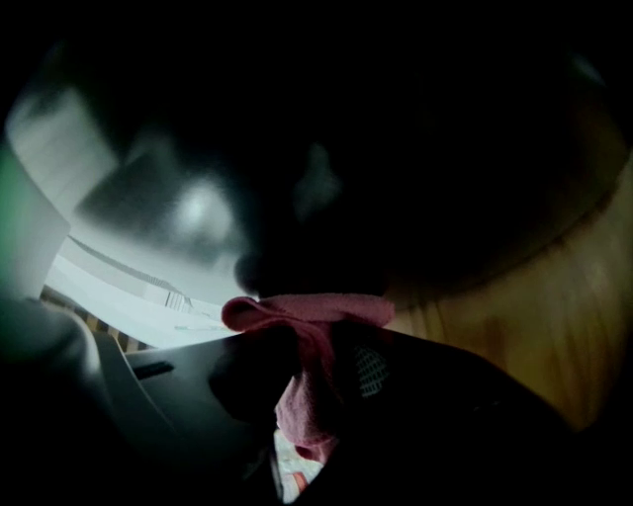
> Between the spot at (183, 329) and the spot at (204, 328), which is further from where the shot was taken?
The spot at (204, 328).
> From the spot at (204, 328), how far is the spot at (183, 329)?
14 centimetres.
